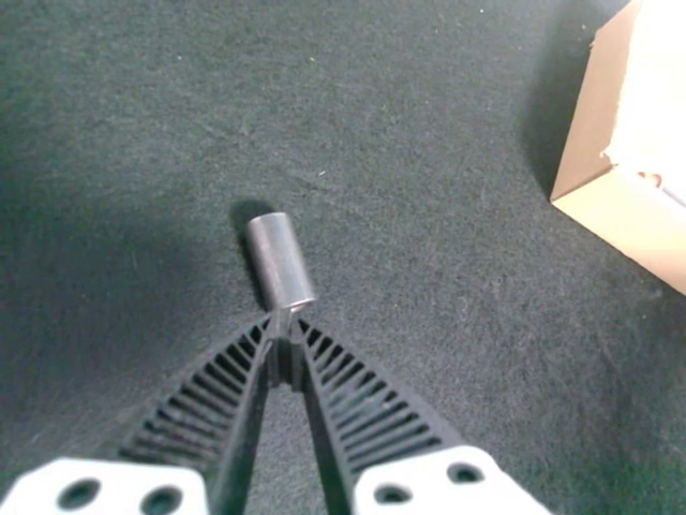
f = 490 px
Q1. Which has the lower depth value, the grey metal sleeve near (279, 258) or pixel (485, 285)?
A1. grey metal sleeve near (279, 258)

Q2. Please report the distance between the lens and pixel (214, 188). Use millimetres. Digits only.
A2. 174

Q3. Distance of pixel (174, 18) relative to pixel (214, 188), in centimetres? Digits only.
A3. 7.3

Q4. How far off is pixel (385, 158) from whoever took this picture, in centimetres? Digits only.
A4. 20.5

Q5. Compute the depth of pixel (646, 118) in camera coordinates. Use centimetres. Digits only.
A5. 27.2

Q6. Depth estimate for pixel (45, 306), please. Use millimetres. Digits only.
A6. 143

